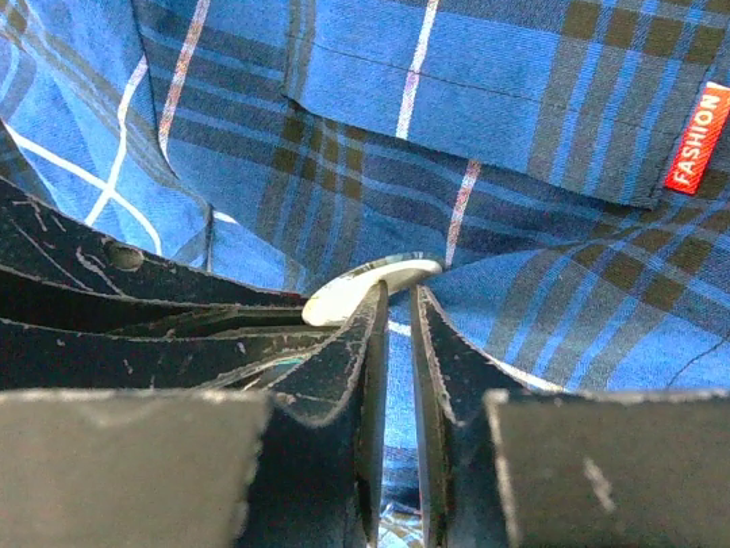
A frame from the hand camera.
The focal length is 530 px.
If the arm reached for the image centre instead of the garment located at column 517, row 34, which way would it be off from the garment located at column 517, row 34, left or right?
Left.

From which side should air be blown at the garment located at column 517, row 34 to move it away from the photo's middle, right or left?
Left.

